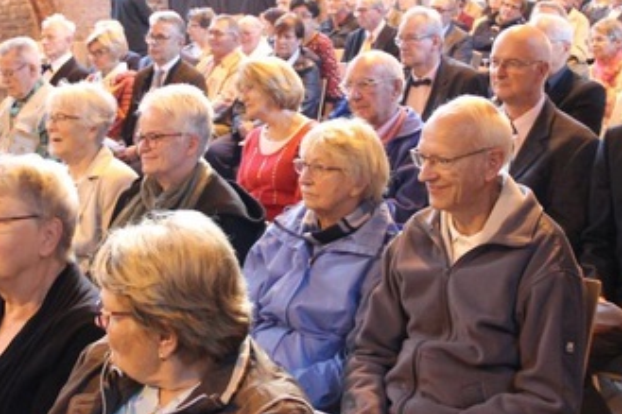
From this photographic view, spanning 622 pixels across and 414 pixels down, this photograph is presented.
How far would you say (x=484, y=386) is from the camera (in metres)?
2.82

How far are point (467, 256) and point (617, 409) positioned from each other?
2.00 metres

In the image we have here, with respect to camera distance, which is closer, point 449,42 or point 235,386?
point 235,386

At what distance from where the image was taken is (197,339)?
2.11 meters

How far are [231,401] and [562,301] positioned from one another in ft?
3.51

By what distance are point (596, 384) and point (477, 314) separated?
50.5 inches

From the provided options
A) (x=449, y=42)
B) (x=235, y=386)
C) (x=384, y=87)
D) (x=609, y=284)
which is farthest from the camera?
(x=449, y=42)

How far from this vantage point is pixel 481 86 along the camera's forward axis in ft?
18.5

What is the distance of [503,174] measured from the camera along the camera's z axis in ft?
9.87

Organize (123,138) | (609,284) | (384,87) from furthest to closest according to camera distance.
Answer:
1. (123,138)
2. (384,87)
3. (609,284)

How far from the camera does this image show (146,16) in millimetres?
12269

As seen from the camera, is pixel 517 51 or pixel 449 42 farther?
pixel 449 42

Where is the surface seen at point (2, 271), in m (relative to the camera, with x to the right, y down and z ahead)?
(-0.79, 0.16, 2.69)

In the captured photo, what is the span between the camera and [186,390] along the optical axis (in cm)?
217

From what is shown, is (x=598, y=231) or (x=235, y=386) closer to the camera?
(x=235, y=386)

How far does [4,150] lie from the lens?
6062mm

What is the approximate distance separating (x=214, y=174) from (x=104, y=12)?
38.8 ft

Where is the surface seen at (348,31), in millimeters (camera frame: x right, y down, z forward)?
(375, -1778, 11005)

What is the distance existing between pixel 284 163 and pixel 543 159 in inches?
43.6

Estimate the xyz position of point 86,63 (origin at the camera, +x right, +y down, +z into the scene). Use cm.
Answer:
(-293, -187, 1384)

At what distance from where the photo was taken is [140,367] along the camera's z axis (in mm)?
2140

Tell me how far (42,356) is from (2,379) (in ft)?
0.38

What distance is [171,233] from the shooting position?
7.14 ft
